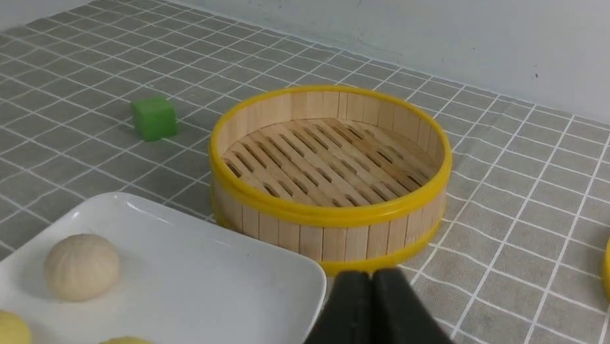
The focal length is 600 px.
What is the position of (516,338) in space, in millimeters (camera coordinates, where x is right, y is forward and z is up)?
(161, 452, -127)

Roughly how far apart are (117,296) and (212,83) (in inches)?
15.61

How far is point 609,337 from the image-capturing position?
45.4 cm

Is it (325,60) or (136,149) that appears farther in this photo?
(325,60)

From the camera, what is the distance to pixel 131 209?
54.6 centimetres

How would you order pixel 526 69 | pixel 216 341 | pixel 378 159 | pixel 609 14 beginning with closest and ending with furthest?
pixel 216 341, pixel 378 159, pixel 609 14, pixel 526 69

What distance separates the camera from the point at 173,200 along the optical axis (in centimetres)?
59.1

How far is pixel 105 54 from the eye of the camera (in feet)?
2.893

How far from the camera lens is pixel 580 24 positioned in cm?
71.6

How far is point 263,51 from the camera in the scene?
90.8 centimetres

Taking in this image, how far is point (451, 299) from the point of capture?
48.3 centimetres

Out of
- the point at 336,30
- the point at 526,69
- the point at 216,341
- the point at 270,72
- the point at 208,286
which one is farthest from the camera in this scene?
the point at 336,30

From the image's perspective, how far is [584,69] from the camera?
2.415ft

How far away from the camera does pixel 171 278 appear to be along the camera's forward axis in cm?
48.9

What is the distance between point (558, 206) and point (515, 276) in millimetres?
129

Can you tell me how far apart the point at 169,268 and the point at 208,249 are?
0.035m

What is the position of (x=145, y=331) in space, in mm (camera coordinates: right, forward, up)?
(-115, 447, -115)

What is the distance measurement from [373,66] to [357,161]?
325 mm

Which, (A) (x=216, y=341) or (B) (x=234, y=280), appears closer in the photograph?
(A) (x=216, y=341)

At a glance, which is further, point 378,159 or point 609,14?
point 609,14

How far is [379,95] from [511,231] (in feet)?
0.651

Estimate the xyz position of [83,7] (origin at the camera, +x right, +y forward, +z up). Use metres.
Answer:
(-0.377, 1.050, 0.281)

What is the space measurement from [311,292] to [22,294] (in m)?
0.219
